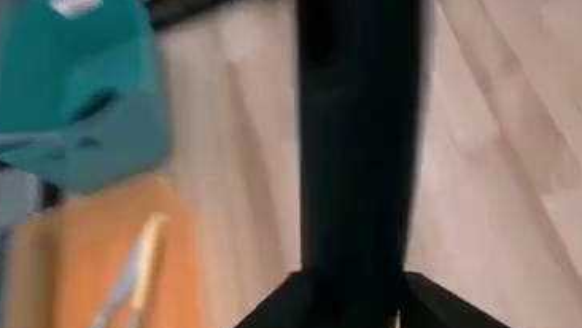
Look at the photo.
The depth of the spot at pixel (245,27) is 0.721 m.
The nearer to the camera, of the spot at pixel (349,164) and the spot at pixel (177,70), is the spot at pixel (349,164).
The distance separating the spot at pixel (403,29) and the spot at pixel (177,70) is roughly 0.672 m.
The scene depth at the spot at pixel (259,24) is 0.716 m.
The distance of the spot at pixel (349,164) from the spot at pixel (403,198) is about 0.012 m.
The depth of the spot at pixel (96,102) is 0.719 m.
The spot at pixel (96,102) lies at a distance from the spot at pixel (245,27) of about 0.227 m.
From the viewpoint of this photo, the spot at pixel (403,198) is 0.090 m away.
